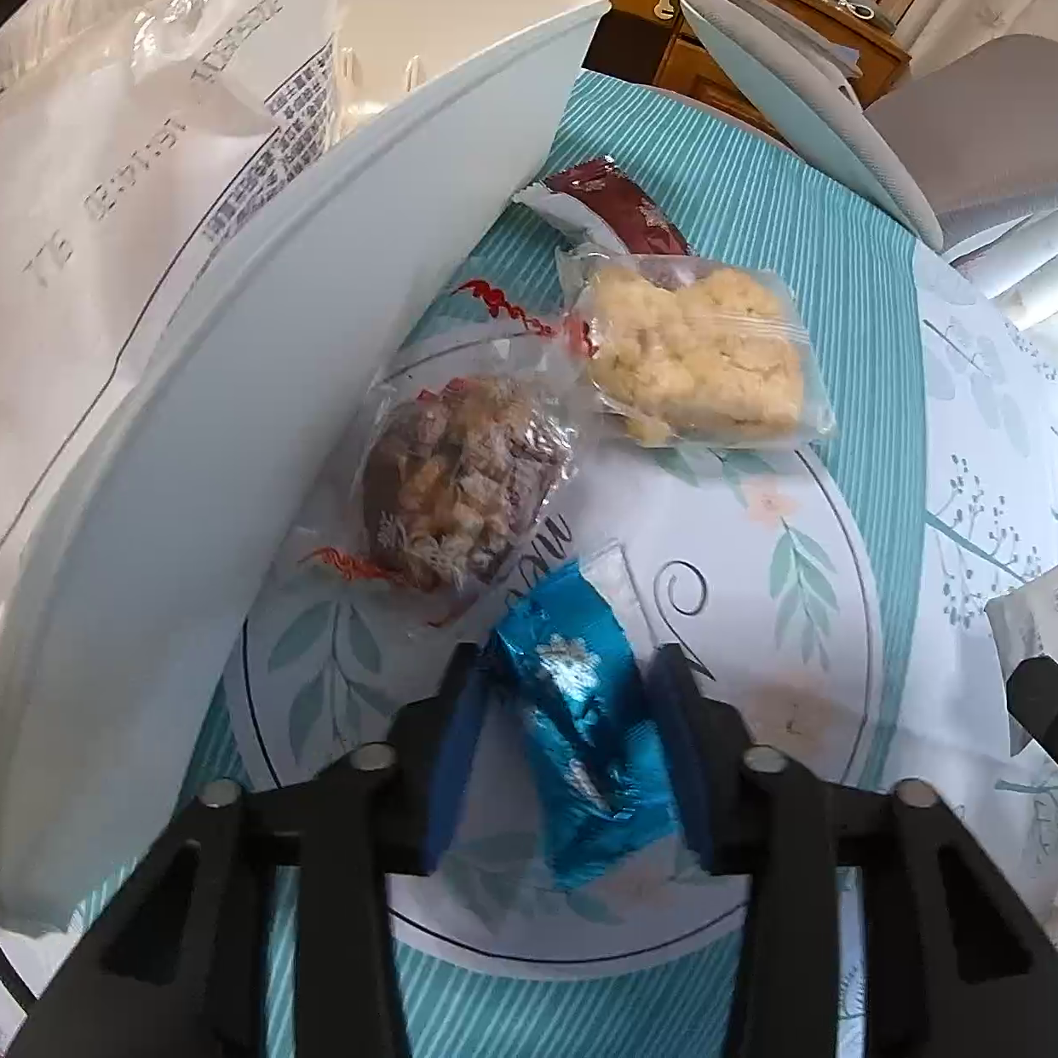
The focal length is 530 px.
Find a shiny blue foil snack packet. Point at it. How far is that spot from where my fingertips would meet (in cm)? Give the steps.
Where the fingertips would meet: at (560, 665), depth ≈ 13.1 cm
Shiny blue foil snack packet: at (585, 730), depth ≈ 10.6 cm
Forward = object depth - fingertip depth = 10.6 - 13.1 = -2.5 cm
Right of the fingertips ≈ 0.5 cm
Down from the fingertips ≈ 0.8 cm
Total distance = √(forward² + right² + down²) = √((-2.5)² + 0.5² + 0.8²) = 2.7 cm
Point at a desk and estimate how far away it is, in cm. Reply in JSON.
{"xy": [836, 232], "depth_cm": 22.3}
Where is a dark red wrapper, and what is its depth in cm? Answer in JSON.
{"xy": [619, 210], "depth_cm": 16.1}
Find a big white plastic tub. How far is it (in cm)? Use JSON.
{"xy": [240, 428], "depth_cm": 7.7}
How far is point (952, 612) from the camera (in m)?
0.167
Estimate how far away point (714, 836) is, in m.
0.063
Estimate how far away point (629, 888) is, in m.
0.118
